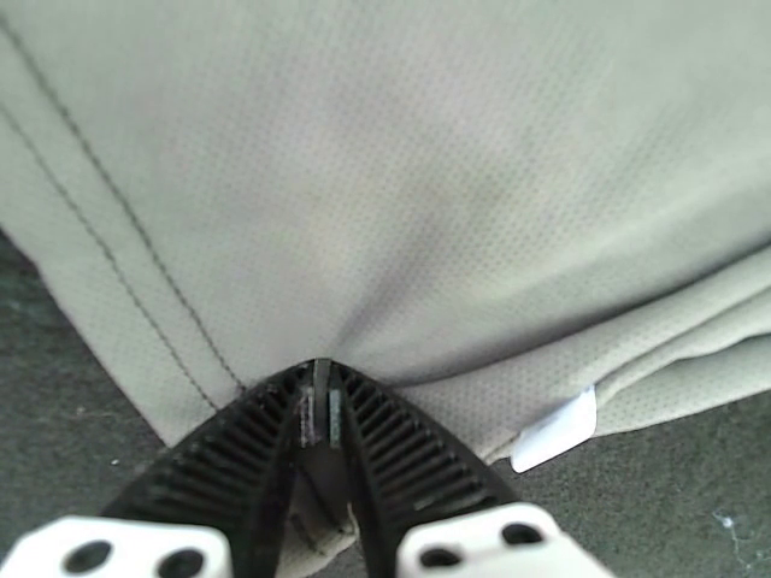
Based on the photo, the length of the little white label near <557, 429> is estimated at 31 millimeters.
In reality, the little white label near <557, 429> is 12 millimeters wide.
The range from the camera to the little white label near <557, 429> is 164 millimeters.
